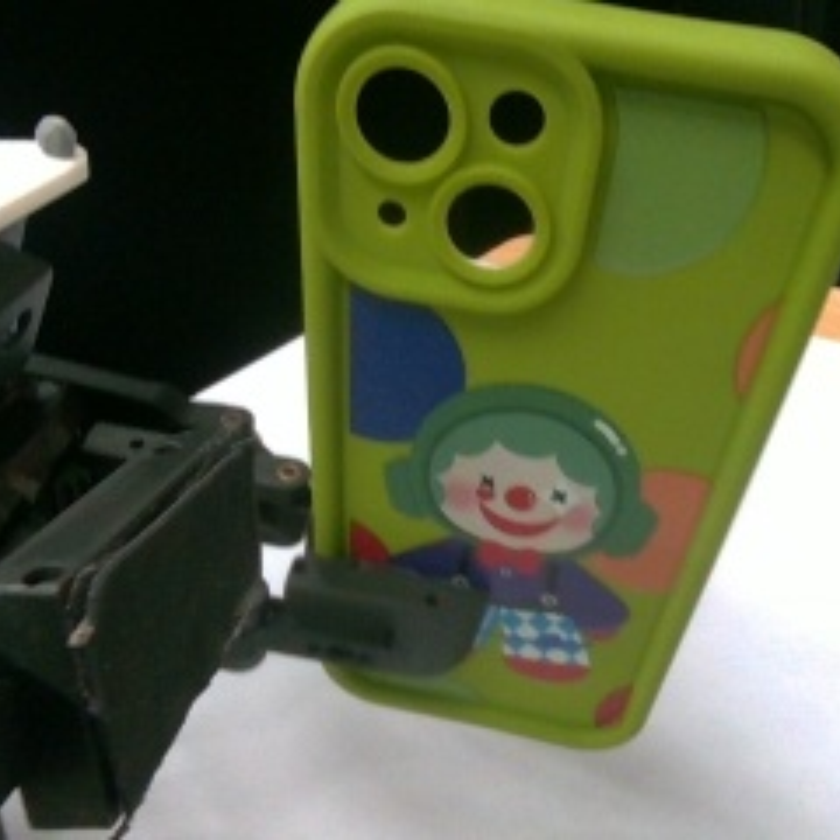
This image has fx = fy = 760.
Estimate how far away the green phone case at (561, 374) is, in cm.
12.0
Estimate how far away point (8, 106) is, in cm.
89.7
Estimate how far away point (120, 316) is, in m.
1.07
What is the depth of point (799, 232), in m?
0.10
